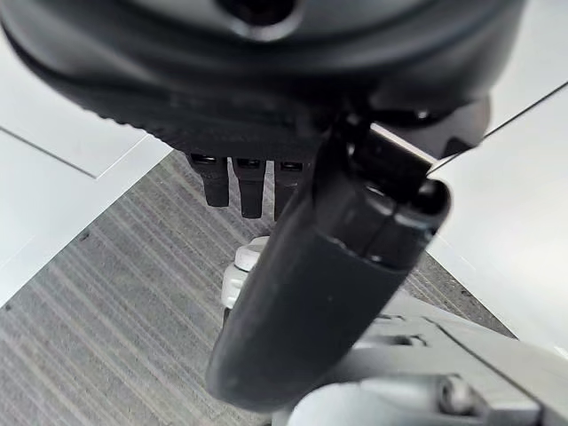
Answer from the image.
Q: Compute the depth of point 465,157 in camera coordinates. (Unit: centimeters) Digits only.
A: 32.9
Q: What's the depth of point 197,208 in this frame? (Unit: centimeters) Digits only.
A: 59.7
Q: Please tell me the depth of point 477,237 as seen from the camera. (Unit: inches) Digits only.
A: 17.6
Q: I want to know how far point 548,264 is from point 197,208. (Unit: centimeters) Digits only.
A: 62.1
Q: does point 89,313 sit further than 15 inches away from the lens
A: yep
